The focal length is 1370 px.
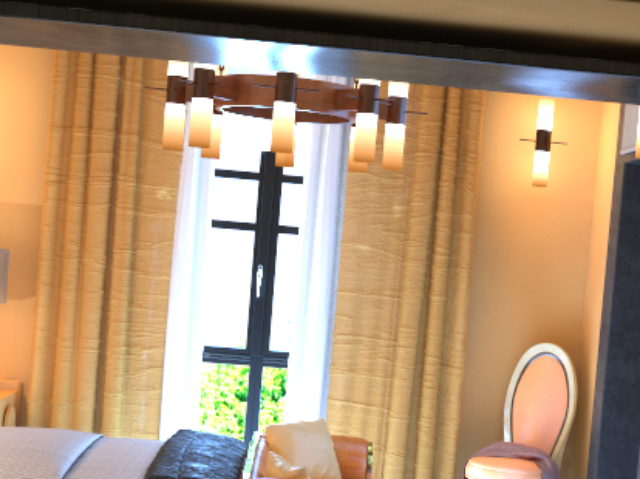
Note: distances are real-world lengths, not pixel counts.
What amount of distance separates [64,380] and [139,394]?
0.42 m

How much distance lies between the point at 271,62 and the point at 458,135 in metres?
3.77

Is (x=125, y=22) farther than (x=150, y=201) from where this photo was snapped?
No

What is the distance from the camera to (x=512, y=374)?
26.1ft

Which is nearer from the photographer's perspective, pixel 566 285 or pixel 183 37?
pixel 183 37

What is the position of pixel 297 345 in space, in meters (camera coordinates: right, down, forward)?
(-0.13, 0.61, 7.85)

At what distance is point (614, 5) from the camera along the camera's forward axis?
3211 mm

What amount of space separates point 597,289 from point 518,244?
1.82 ft

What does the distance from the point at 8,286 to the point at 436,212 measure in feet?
8.09

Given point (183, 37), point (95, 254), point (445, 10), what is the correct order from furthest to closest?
point (95, 254) > point (183, 37) > point (445, 10)

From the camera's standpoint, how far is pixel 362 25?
3838 mm

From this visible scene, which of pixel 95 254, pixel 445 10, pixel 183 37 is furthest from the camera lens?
pixel 95 254

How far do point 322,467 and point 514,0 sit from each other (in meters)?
3.98

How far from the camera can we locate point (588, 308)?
7.90 m

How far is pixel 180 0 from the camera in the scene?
3726mm

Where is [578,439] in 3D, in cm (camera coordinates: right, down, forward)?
(150, 116, 782)

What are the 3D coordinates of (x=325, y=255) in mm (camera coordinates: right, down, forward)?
(33, 94, 7784)

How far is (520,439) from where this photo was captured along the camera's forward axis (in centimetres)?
772

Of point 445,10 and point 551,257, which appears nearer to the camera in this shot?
point 445,10

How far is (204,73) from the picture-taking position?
5.67 meters

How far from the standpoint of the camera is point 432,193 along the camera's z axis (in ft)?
25.4

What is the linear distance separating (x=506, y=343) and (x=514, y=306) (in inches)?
8.7

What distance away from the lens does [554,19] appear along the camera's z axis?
11.4 feet
